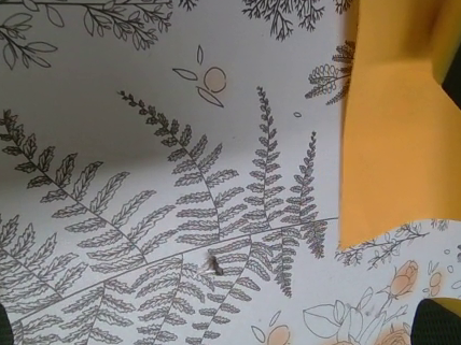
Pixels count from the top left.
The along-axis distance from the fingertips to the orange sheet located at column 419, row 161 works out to 9cm.
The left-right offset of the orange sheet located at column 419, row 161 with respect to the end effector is 9cm to the right.
